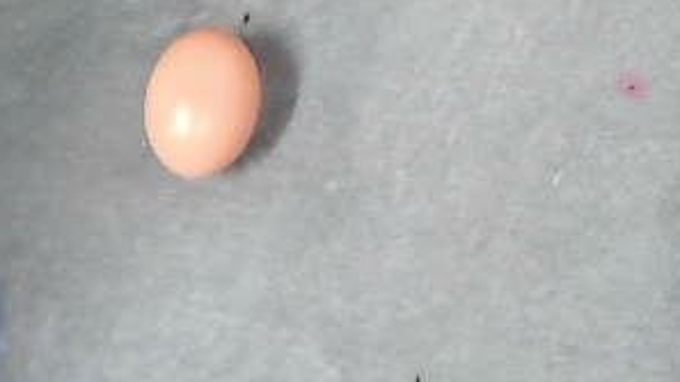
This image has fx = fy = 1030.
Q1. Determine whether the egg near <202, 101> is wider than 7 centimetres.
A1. Nope

